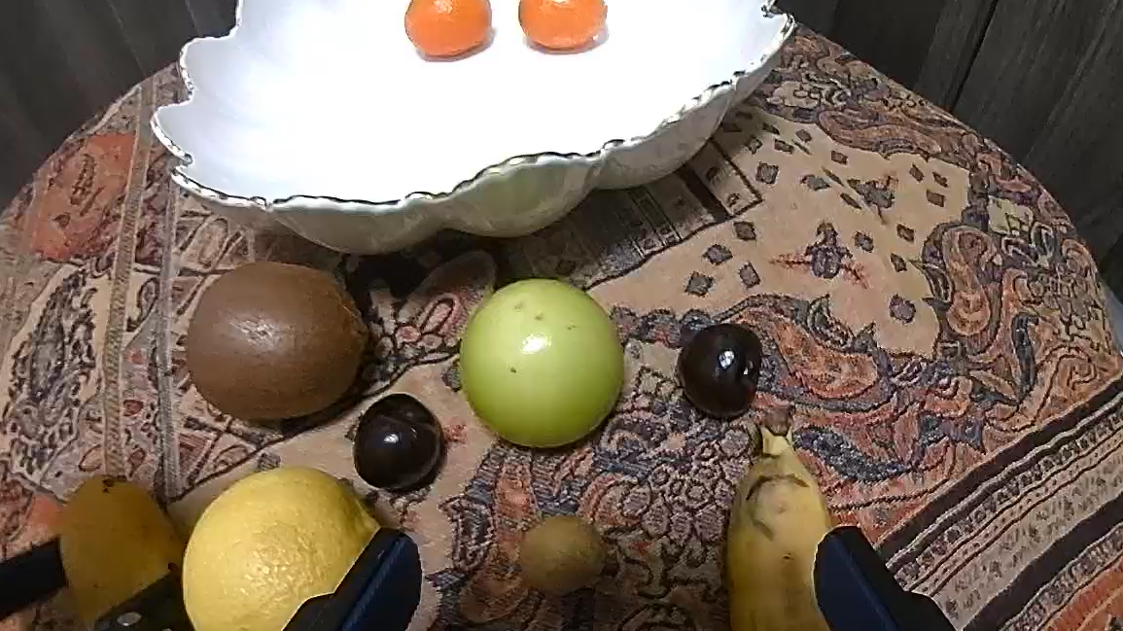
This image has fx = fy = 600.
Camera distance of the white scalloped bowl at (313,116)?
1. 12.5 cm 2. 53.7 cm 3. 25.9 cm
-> 3
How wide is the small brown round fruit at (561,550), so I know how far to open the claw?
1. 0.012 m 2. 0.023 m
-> 2
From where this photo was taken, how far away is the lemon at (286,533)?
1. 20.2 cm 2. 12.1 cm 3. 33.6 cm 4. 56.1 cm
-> 2
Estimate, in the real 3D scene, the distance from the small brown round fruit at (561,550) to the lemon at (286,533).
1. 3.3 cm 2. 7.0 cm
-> 2
